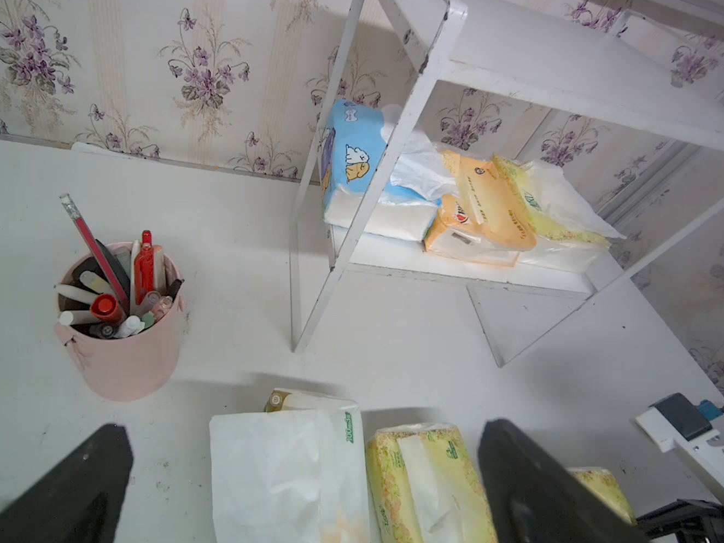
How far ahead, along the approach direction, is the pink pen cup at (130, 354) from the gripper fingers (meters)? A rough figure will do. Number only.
0.16
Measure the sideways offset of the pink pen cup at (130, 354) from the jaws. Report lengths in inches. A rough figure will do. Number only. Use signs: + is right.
-6
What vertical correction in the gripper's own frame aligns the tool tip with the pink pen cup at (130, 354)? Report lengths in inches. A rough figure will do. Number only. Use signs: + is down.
5
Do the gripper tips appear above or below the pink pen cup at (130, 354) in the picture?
below
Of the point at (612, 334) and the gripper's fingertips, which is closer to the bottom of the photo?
the gripper's fingertips
